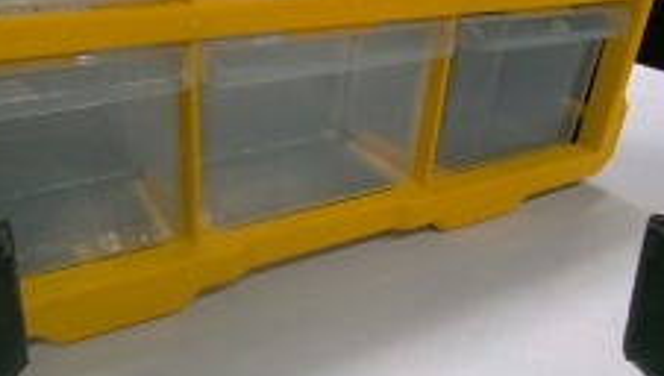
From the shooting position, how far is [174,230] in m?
0.251

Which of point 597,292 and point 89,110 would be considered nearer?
point 89,110

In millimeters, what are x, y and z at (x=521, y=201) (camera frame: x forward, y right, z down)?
(368, 104, 8)

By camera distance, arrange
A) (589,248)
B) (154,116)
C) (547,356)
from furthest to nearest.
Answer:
(589,248) → (547,356) → (154,116)

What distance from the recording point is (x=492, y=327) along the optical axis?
0.872 ft

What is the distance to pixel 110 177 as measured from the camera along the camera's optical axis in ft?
0.749

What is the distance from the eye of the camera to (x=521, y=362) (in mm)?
249

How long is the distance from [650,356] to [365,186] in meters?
0.223

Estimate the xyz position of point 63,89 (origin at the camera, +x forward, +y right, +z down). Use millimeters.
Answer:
(190, -83, -31)

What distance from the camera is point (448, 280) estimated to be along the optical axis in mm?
293

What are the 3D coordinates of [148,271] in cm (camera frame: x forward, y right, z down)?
(23.7, -7.0, 3.2)

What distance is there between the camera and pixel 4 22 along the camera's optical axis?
17.9 cm

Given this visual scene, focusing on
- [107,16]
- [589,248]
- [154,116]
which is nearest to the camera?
[107,16]

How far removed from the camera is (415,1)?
0.264 m

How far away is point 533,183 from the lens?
1.160 feet

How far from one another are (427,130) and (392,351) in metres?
0.110

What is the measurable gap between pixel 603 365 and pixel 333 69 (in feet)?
0.502

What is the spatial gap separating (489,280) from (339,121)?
3.90 inches

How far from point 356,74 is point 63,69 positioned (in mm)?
126

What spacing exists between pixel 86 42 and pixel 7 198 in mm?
63

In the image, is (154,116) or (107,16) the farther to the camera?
(154,116)

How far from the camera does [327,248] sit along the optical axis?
30.5cm

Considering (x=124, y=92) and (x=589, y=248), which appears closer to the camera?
(x=124, y=92)
